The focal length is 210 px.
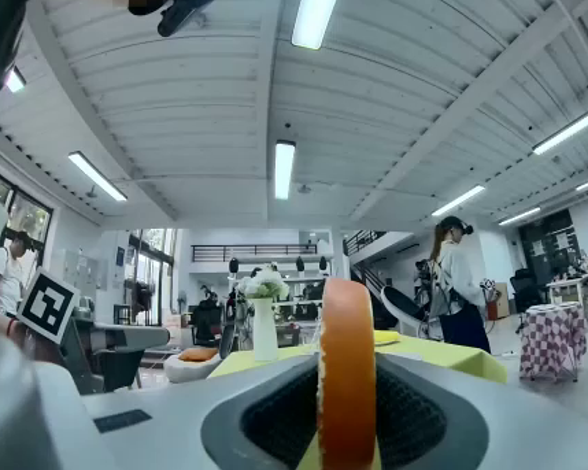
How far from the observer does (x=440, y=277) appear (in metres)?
1.157

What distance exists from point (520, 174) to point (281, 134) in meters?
4.198

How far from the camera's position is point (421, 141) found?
7.233ft

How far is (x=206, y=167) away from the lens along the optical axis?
9.709ft

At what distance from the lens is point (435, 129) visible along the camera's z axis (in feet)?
6.407

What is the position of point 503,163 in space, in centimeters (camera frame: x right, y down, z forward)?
(337.2, -131.2, 225.7)

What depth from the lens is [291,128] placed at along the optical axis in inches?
91.77

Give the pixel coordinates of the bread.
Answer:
[348, 367]

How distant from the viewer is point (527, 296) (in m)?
1.969

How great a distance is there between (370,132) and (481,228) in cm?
402.5

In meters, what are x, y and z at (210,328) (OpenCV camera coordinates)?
(-1.585, 1.655, 3.591)

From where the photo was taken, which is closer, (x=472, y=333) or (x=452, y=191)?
(x=472, y=333)

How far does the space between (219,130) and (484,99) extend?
283.7 centimetres

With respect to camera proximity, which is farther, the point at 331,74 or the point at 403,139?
the point at 403,139

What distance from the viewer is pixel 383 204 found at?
13.213 feet

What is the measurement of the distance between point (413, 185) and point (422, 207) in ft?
3.620

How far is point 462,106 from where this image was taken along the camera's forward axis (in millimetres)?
1525

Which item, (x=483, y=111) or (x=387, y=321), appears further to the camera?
(x=387, y=321)
